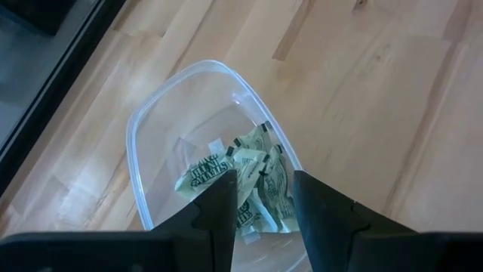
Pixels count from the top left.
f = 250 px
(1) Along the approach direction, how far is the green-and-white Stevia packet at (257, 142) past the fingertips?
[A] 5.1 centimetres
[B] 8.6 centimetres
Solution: A
